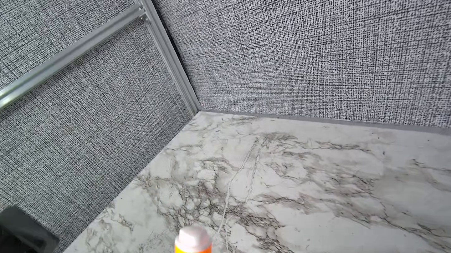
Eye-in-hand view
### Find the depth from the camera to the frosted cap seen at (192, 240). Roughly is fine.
8 centimetres

